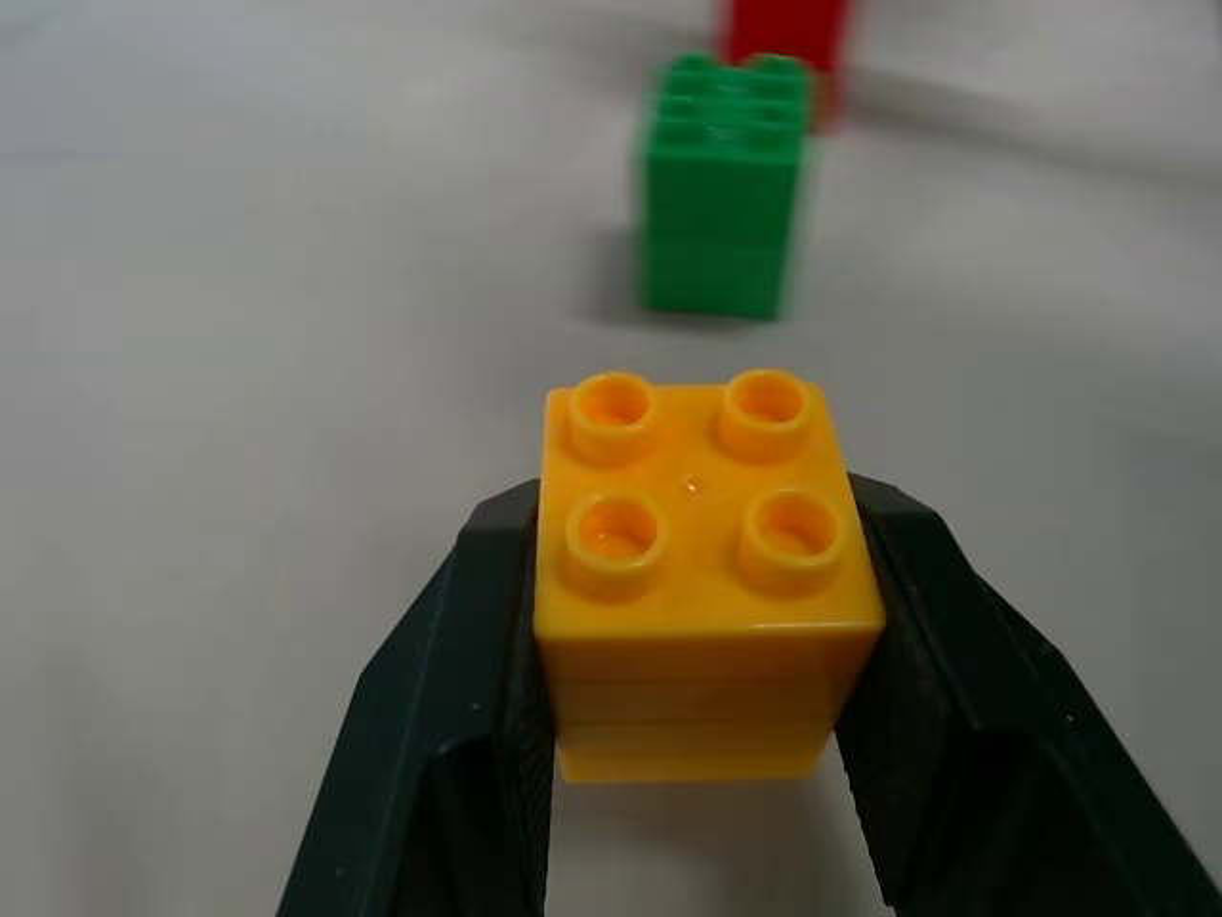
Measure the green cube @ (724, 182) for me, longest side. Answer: 4.8 centimeters.
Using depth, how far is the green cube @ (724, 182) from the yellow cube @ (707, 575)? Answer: 9.0 centimeters.
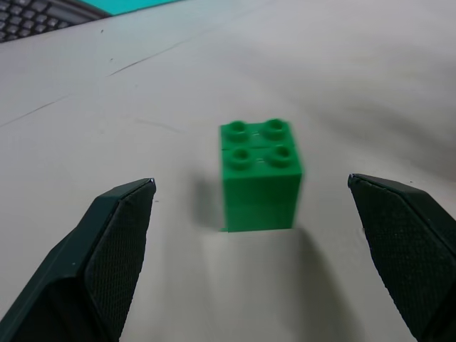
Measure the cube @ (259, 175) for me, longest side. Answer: 4.6 centimeters.
